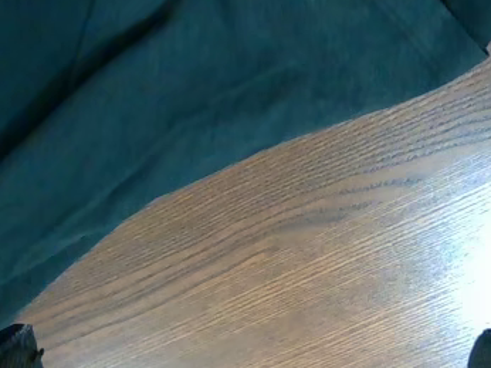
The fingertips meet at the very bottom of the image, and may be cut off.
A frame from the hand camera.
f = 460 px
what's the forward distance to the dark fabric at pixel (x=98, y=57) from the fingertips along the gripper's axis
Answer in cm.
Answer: 20.1 cm
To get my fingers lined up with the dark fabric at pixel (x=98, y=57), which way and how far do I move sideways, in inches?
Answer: Left by 3.6 in
